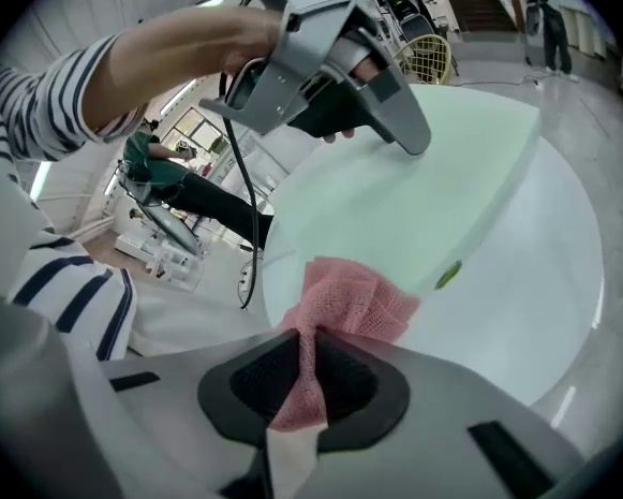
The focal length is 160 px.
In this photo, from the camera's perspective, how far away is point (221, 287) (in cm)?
174.5

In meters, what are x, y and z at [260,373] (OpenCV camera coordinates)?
(-0.024, 0.058, 0.063)

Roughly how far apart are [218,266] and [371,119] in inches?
91.21

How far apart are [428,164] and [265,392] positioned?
21.8 centimetres

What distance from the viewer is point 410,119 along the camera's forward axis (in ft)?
0.309

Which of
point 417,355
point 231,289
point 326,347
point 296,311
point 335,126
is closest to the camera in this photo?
point 417,355

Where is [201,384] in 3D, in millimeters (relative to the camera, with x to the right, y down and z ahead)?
(-38, 47, 39)

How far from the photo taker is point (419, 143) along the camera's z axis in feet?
0.360

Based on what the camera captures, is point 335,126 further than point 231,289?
No

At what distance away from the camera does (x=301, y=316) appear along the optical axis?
0.107 metres

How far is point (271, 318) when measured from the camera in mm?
229

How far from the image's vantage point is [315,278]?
121 millimetres

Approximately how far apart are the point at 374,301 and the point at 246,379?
0.096 metres

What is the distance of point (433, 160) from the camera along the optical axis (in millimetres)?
126

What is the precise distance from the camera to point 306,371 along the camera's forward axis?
9.6 centimetres

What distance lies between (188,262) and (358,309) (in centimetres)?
363.7

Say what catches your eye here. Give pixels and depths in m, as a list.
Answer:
- cloth [356, 302]: 0.111 m

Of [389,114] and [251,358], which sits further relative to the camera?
[389,114]
